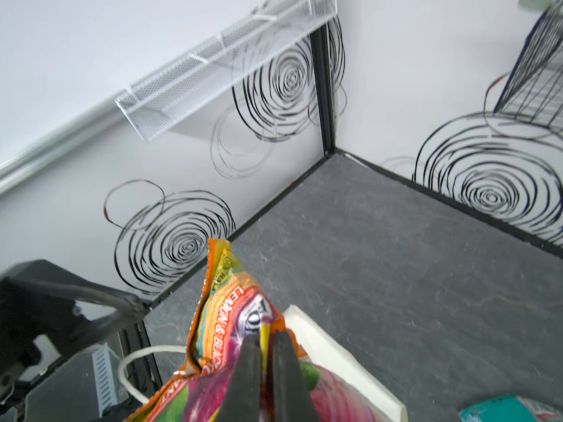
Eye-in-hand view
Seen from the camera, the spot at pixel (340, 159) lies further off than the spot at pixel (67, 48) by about 16 inches.
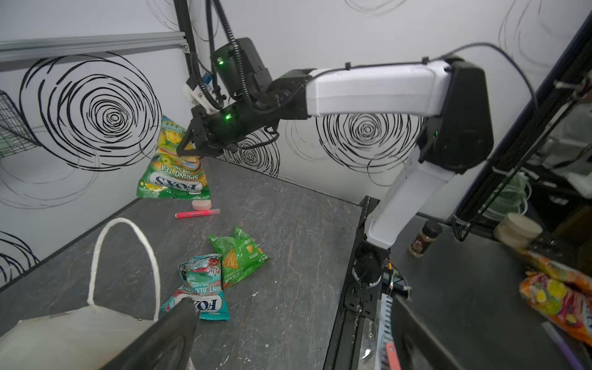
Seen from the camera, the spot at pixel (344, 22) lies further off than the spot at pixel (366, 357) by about 5 inches.
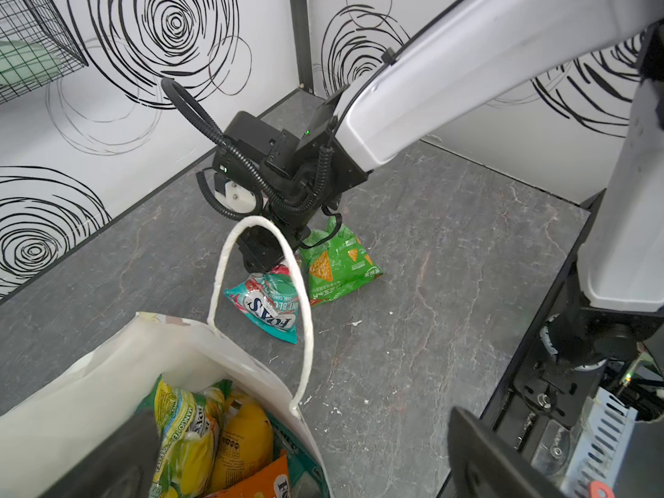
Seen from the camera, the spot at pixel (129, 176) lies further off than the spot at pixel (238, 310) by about 6 inches.
